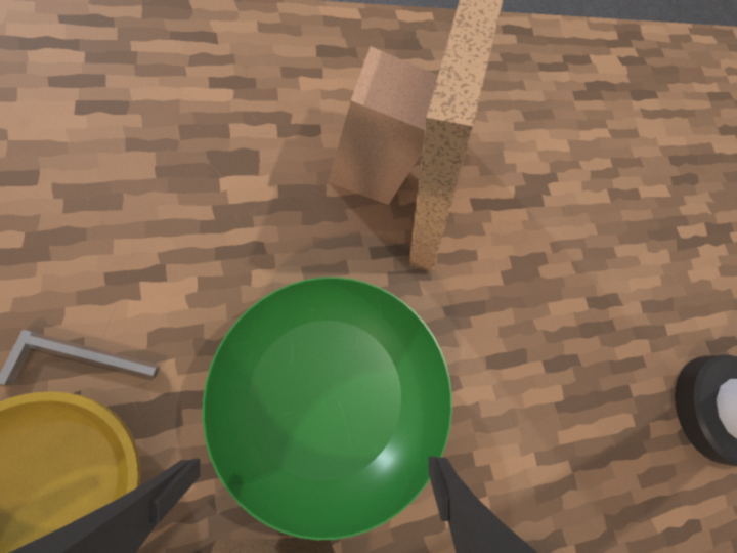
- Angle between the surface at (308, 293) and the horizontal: 62°
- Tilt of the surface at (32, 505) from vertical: 90°
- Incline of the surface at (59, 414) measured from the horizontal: 41°
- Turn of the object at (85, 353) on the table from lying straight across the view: 14°
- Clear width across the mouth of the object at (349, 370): 0.15 m
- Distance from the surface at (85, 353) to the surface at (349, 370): 0.17 m
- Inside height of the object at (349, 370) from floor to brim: 0.04 m
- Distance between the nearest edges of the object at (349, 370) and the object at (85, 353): 0.04 m
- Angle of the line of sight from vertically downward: 20°
